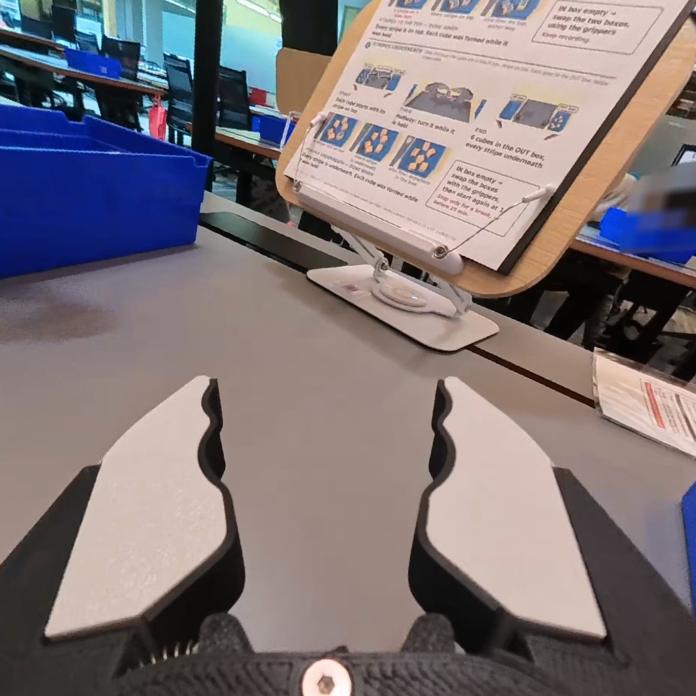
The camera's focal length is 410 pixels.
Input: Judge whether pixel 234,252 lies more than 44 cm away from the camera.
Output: Yes
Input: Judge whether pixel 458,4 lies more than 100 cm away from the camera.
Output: No
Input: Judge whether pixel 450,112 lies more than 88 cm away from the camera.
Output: No
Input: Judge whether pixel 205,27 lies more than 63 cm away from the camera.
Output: Yes
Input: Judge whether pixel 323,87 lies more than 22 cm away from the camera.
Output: Yes
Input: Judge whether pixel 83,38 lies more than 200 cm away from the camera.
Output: Yes
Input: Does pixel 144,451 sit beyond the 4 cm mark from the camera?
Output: Yes
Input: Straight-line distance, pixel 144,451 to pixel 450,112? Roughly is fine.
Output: Estimated: 42 cm.
